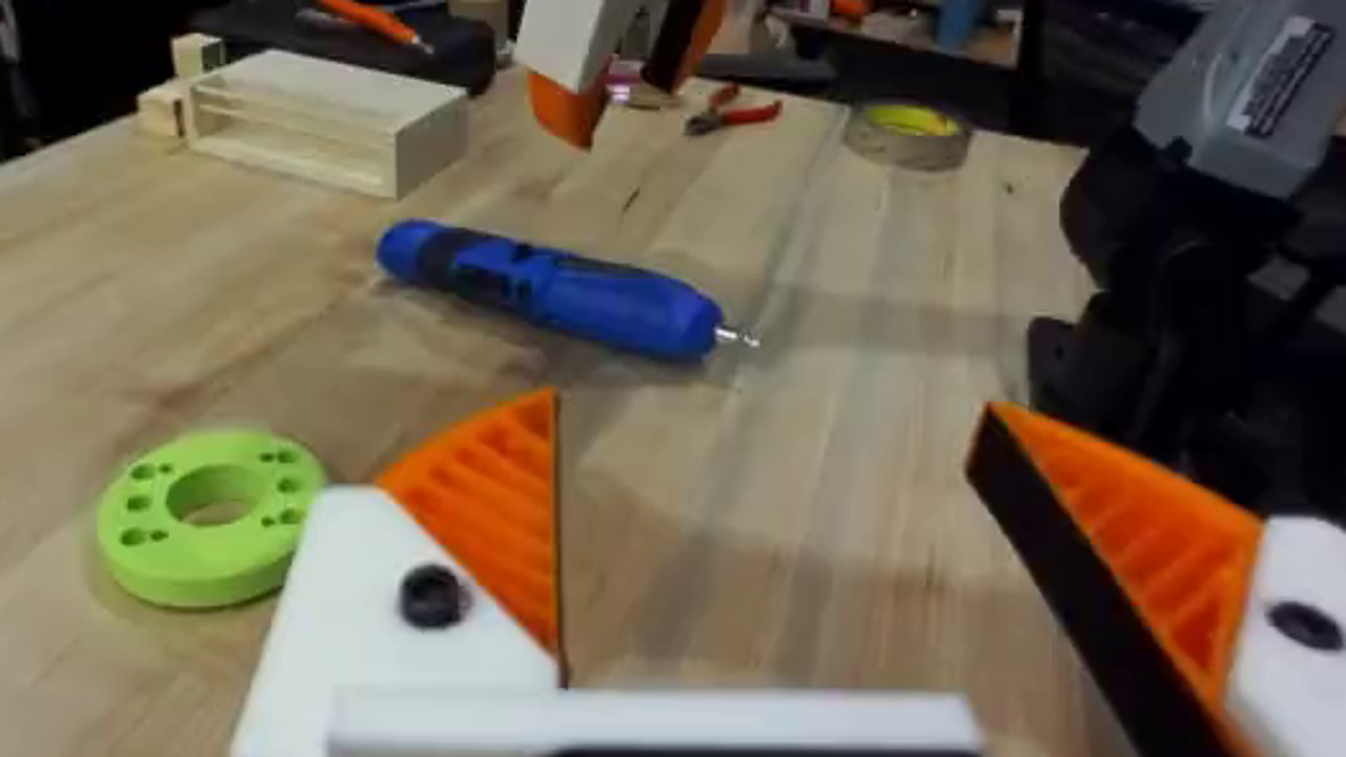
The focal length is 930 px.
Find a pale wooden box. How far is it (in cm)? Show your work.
Location: (328, 121)
Edges: (190, 94), (463, 152)
Apparent size = √((463 − 190)² + (152 − 94)²) = 279 px
Real size ≈ 21.1 cm
Distance = focal length × real size ÷ apparent size = 930 × 21.1 ÷ 279 = 70.3 cm
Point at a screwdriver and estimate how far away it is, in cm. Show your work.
Location: (612, 303)
Edges: (380, 246), (755, 340)
Apparent size = √((755 − 380)² + (340 − 246)²) = 387 px
Real size ≈ 22.6 cm
Distance = focal length × real size ÷ apparent size = 930 × 22.6 ÷ 387 = 54.3 cm
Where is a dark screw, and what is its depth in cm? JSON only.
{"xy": [431, 592], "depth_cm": 13.1}
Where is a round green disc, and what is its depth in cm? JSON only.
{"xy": [203, 507], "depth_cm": 39.0}
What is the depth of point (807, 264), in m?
0.63
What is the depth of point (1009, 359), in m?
0.55
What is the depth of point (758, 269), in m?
0.62
